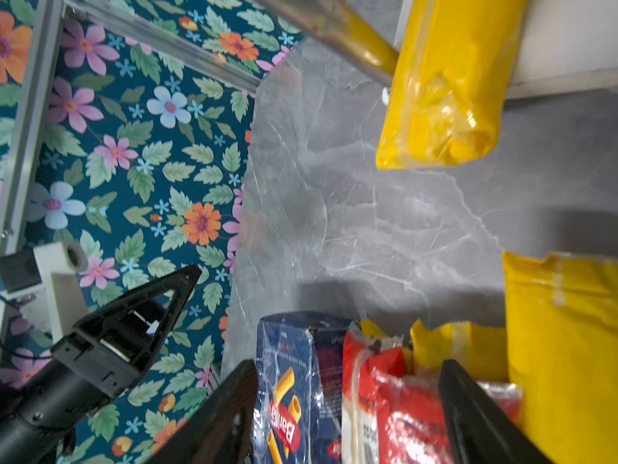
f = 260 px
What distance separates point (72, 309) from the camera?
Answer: 27.0cm.
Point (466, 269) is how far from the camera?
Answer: 20.5cm.
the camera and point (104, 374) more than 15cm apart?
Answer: Yes.
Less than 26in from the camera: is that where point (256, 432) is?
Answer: Yes.
